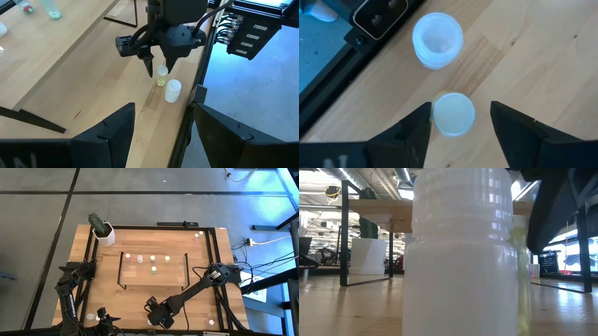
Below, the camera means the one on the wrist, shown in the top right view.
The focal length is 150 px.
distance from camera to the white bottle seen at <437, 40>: 0.089 meters
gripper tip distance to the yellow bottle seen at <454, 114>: 0.020 meters
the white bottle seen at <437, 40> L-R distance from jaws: left 0.017 meters
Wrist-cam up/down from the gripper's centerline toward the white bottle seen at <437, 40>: up
